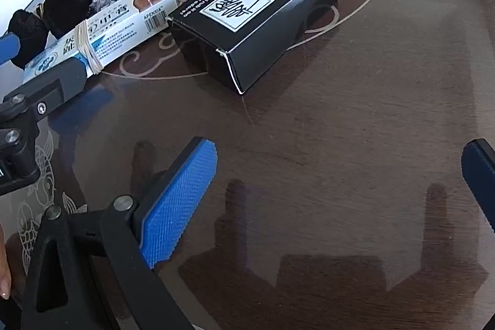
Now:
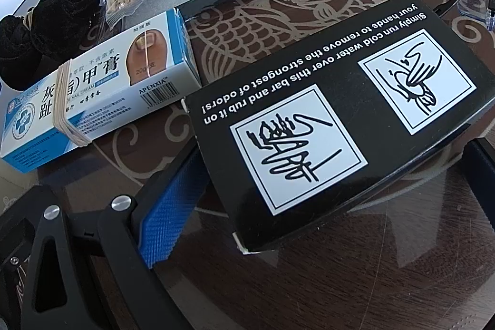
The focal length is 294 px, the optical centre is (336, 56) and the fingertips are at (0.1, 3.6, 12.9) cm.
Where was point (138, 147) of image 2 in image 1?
[139, 61]
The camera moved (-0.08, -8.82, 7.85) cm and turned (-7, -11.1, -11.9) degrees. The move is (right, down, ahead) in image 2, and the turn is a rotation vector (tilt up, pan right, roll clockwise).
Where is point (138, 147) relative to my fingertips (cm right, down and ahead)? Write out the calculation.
In image 1: (139, 61)
Lens distortion: too large to triangulate
Depth ≈ 11.4 cm
Right of the camera ≈ -9.7 cm
Down from the camera ≈ 4.4 cm
Offset = (right, down, depth) - fingertips = (-9.7, 4.4, 11.4) - (0.1, 3.6, 12.9) = (-9.8, 0.8, -1.5) cm
Between the fingers? no
